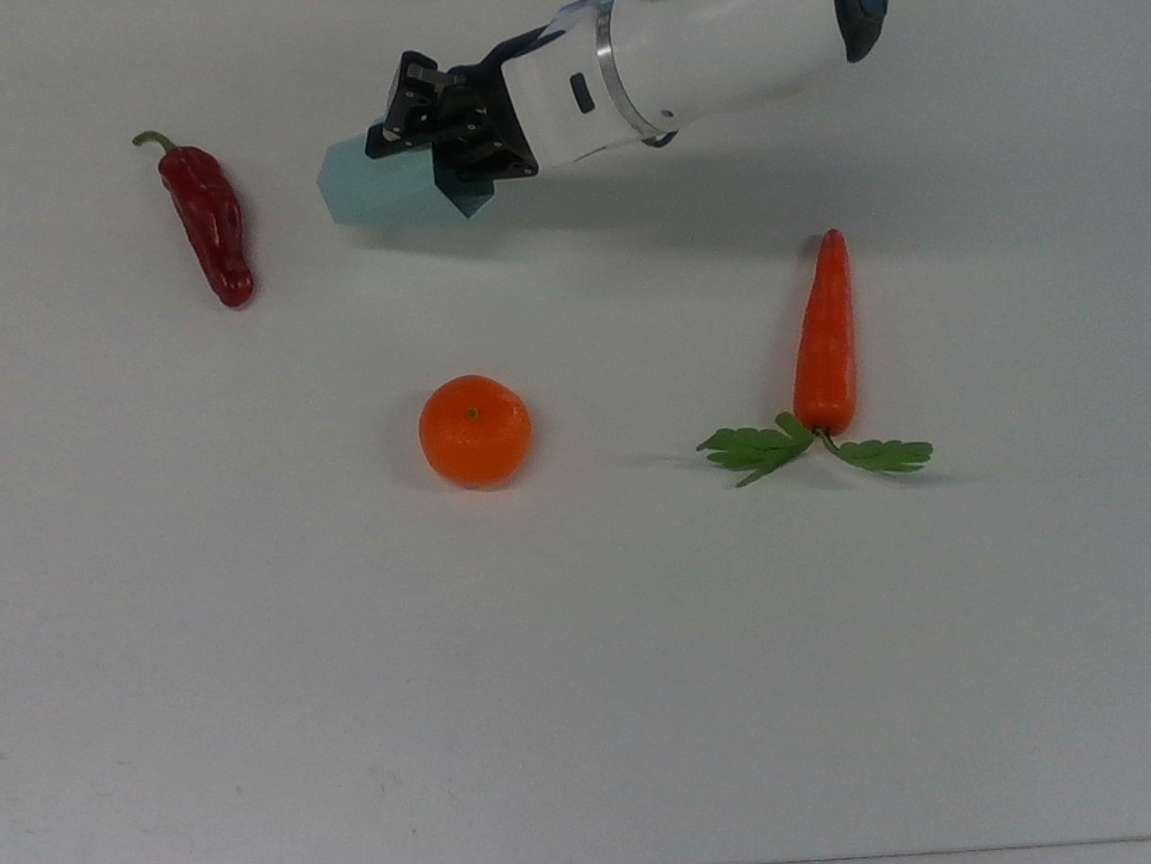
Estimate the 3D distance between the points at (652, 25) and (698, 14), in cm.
3.1
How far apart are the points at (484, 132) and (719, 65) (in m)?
0.20
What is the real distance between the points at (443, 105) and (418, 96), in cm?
1.7
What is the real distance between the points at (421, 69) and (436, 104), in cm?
2.8
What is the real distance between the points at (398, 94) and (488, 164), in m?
0.10
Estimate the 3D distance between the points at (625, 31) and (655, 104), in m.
0.04
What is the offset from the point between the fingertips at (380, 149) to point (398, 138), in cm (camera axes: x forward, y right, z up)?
-4.2, 1.7, 0.0
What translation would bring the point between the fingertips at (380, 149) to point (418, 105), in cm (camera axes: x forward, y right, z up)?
-4.6, 3.0, 2.1
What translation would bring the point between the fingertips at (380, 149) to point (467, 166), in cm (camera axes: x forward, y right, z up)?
-1.8, 6.1, -1.4
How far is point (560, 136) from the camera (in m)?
0.67
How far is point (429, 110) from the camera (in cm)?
80.6
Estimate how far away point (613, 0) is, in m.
0.69
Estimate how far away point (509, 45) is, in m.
0.75
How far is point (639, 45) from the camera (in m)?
0.67
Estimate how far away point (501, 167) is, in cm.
84.0
